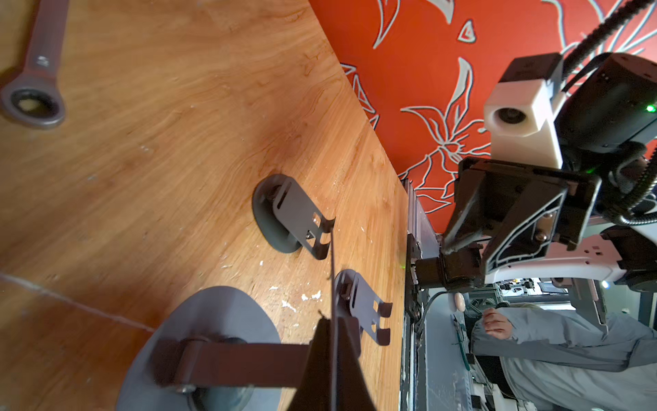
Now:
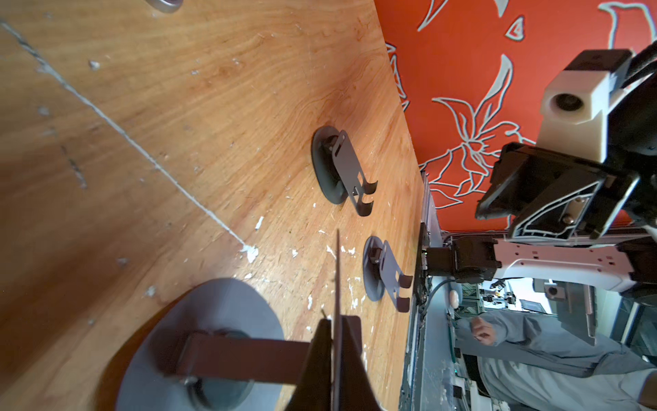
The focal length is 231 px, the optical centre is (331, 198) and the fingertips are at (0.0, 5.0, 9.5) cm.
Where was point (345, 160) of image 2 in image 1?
[292, 208]
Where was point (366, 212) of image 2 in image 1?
[323, 255]
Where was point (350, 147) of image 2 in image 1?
[300, 190]
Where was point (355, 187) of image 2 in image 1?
[309, 230]
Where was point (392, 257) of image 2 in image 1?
[367, 287]
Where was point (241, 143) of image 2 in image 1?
[158, 230]
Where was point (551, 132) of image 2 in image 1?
[502, 145]
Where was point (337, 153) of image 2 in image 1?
[280, 205]
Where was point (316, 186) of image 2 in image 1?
[262, 242]
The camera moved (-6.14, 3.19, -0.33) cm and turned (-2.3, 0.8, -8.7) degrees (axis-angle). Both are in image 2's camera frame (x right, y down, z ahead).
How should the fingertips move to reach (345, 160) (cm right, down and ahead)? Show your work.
Match in image 1: (292, 208)
Lens distortion: small
Without the rotation = (292, 208) rotated by (2.3, -0.8, 8.7) degrees = (288, 193)
Disparity in x = 288 - 345 = -57 px
Pixels from centre = 288 - 331 = -43 px
Depth = (focal length · move right - pixels from centre · move ahead) / disparity = (231 · (-6.14) - (-43) · (-0.33)) / (-57) = (-1418.34 - 14.19) / (-57) = -1432.53 / (-57) = 25.1 cm
Right of the camera ≈ 1.5 cm
Down from the camera ≈ -3.9 cm
Offset = (right, down, depth) - fingertips = (1.5, -3.9, 25.1) - (0.0, 5.0, 9.5) = (1.5, -8.9, 15.6) cm
Would the fingertips close on that exact spot? no
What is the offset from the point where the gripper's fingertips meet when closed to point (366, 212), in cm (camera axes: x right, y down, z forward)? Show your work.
Match in image 1: (323, 255)
Lens distortion: small
Without the rotation = (323, 255) rotated by (2.3, -0.8, 8.7) degrees = (312, 243)
Disparity in x = 312 - 366 = -54 px
Pixels from centre = 312 - 331 = -19 px
Depth = (focal length · move right - pixels from centre · move ahead) / disparity = (231 · (-6.14) - (-19) · (-0.33)) / (-54) = (-1418.34 - 6.27) / (-54) = -1424.61 / (-54) = 26.4 cm
Right of the camera ≈ 3.9 cm
Down from the camera ≈ 1.5 cm
Offset = (right, down, depth) - fingertips = (3.9, 1.5, 26.4) - (0.0, 5.0, 9.5) = (3.9, -3.5, 16.9) cm
Would the fingertips close on that exact spot? no
